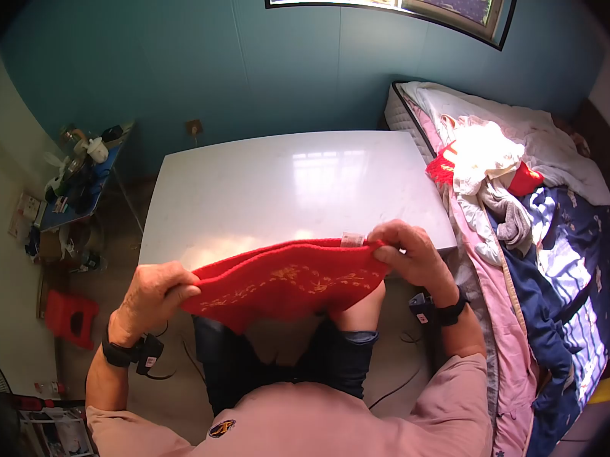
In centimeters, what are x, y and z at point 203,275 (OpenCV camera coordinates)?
(-13.1, 6.0, 27.8)

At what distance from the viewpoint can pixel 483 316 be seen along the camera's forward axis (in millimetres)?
458

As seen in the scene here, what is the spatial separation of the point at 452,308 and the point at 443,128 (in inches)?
25.28

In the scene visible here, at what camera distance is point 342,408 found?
0.849 feet

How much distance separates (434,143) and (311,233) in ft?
1.698

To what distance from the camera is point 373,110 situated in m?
1.032

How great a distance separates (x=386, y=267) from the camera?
30.4cm

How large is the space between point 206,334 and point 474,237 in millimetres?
739

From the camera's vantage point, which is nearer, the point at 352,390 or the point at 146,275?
the point at 146,275

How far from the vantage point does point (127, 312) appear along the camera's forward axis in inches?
8.37

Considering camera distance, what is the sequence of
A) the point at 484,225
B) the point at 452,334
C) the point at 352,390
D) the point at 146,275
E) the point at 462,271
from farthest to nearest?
the point at 462,271
the point at 484,225
the point at 352,390
the point at 452,334
the point at 146,275

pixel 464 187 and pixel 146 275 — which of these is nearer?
pixel 146 275

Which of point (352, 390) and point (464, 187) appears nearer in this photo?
point (352, 390)

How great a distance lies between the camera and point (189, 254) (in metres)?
0.589

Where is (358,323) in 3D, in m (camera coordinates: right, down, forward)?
(0.122, 0.216, 0.492)

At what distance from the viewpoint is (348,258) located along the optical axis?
0.290m

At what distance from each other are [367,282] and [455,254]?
1.477 feet

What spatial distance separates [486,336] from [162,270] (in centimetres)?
71.3

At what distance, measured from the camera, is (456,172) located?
1.863 feet

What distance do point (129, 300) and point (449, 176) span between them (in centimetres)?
77.6

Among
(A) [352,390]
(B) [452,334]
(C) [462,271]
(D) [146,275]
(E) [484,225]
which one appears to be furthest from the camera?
(C) [462,271]

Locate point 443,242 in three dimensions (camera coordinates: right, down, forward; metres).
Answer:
(0.400, 0.040, 0.590)

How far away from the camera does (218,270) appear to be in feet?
0.918
